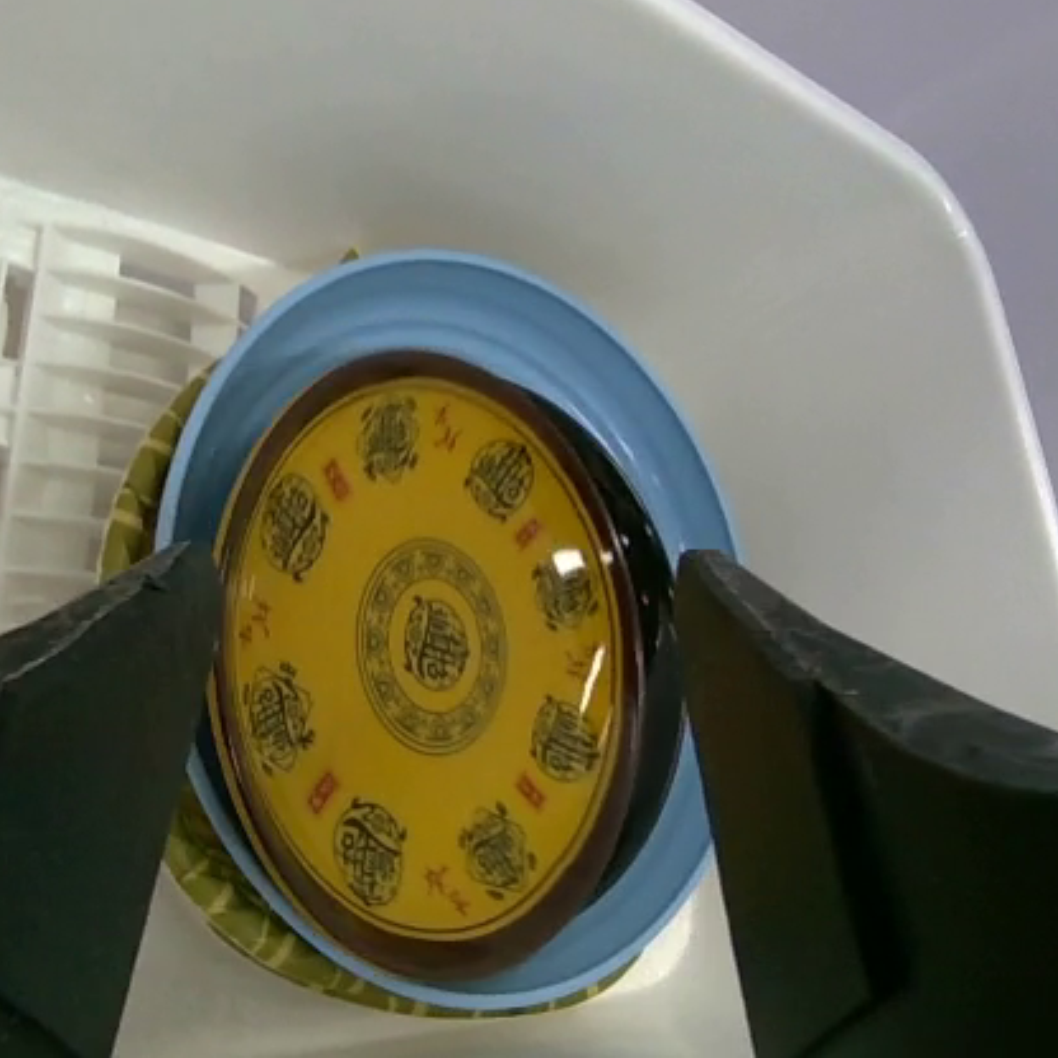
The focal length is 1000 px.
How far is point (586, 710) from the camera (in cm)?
27.3
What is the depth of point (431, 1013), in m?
0.23
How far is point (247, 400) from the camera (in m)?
0.24
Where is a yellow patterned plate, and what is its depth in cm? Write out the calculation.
Position in the image: (425, 700)
Opposite edges: (417, 974), (438, 356)
Size in the image = sqrt((438 - 417)**2 + (974 - 356)**2) = 618 px
Real size ~ 15.0 cm
Distance from the camera = focal length * real size / size in the image = 1000 * 15.0 / 618 = 24.3 cm
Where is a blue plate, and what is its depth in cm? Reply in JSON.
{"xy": [476, 309], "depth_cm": 29.3}
